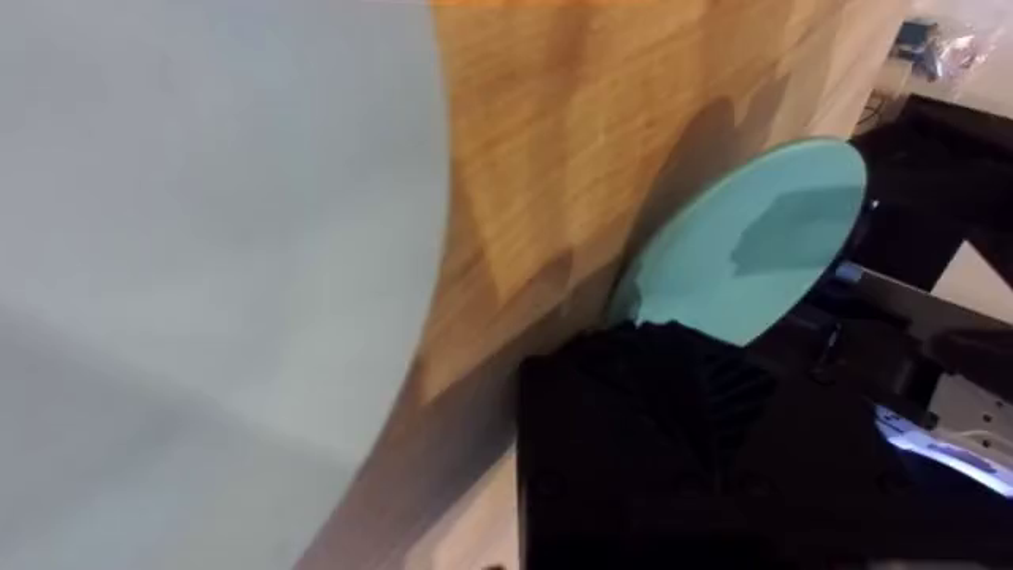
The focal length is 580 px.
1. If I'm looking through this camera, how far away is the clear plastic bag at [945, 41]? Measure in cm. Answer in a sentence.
Its depth is about 189.6 cm.
